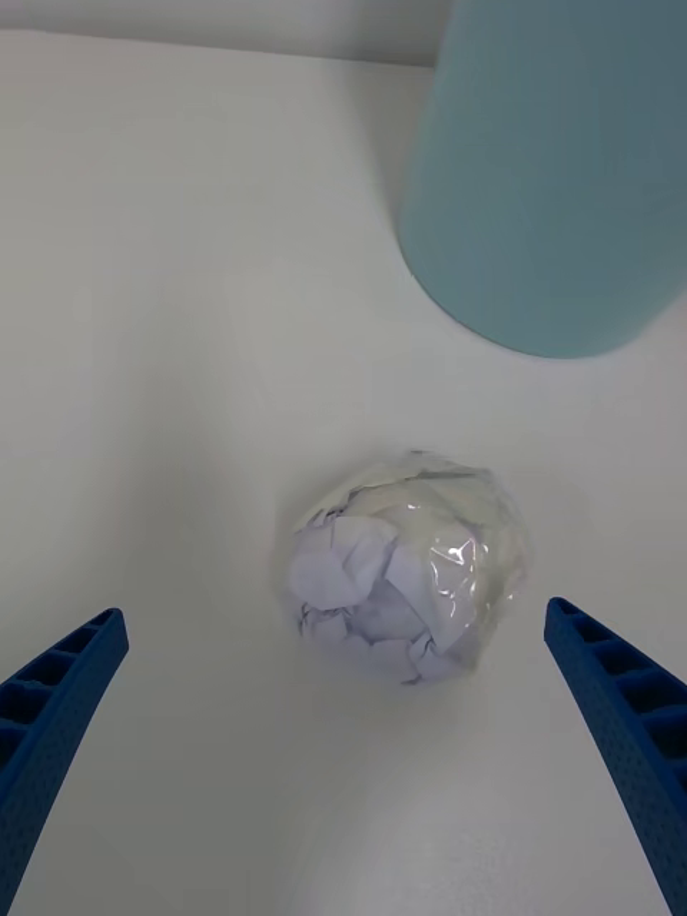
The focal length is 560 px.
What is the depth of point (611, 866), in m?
0.185
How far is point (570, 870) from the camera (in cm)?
18.1
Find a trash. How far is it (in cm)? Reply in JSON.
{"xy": [402, 568], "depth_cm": 15.5}
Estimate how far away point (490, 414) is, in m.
0.257
